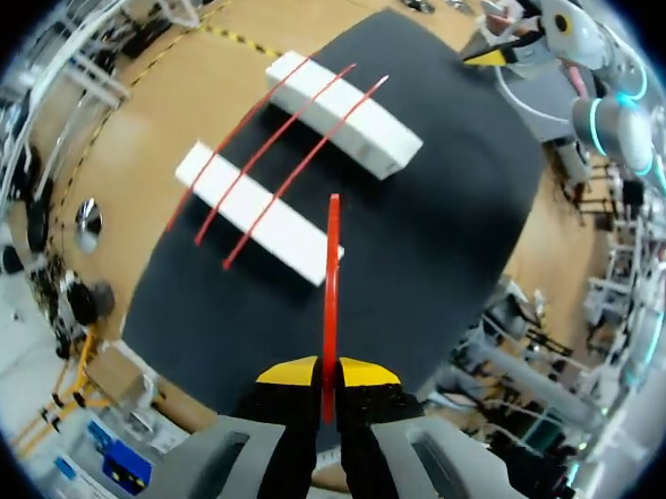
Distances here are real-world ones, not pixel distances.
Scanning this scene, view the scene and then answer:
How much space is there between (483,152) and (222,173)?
0.570 m

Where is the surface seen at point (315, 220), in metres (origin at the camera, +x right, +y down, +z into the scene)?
(-0.032, -0.053, 0.433)

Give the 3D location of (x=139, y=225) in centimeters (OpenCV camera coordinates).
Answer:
(-113.8, -15.0, 107.5)

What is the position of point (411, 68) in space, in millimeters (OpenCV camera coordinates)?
(191, -442, 437)

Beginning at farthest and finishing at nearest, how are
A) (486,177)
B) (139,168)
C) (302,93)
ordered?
(139,168), (486,177), (302,93)

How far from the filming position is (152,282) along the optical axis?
1.291 feet

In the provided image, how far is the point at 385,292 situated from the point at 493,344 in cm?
107.0

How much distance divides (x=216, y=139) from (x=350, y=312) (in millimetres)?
1178

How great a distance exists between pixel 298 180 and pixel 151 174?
48.23 inches

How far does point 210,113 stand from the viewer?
1081 mm

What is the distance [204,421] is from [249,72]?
7.617 feet

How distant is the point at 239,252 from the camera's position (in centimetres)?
41.8

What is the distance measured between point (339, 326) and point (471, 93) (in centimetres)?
67.8

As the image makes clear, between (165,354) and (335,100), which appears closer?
(335,100)

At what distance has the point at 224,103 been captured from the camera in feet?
3.570

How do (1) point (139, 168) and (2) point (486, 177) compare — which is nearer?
(2) point (486, 177)

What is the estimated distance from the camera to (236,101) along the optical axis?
3.598 feet

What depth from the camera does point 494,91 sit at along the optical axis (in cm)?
47.3

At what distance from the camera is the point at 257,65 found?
3.581 feet

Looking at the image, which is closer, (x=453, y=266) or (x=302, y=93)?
(x=302, y=93)

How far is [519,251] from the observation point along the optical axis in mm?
1444

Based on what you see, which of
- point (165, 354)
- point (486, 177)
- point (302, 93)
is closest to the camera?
point (302, 93)

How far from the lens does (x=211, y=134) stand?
1.094m
